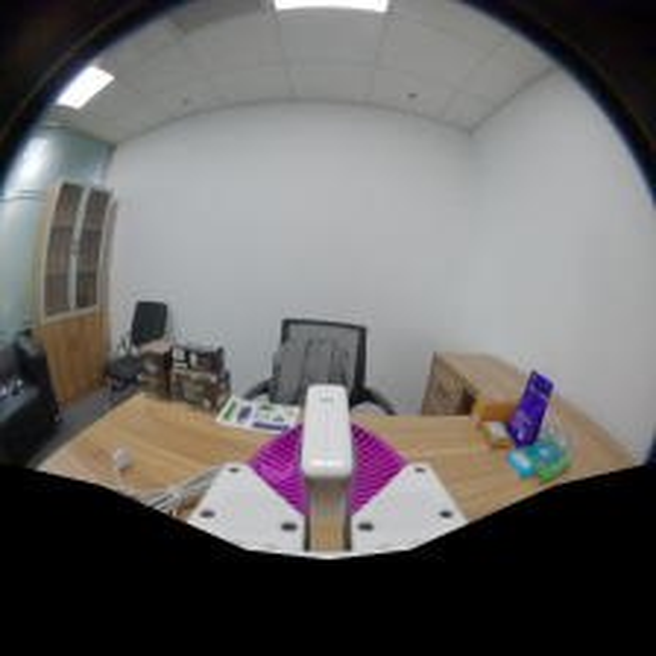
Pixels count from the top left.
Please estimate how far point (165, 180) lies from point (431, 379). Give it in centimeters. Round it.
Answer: 245 cm
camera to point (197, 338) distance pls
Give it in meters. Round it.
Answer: 1.75 m
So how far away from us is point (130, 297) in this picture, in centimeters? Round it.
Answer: 168 cm
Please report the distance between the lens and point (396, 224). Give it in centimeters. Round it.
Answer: 162 cm
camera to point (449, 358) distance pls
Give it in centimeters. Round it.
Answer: 128 cm
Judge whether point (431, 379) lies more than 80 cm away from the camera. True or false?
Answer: True
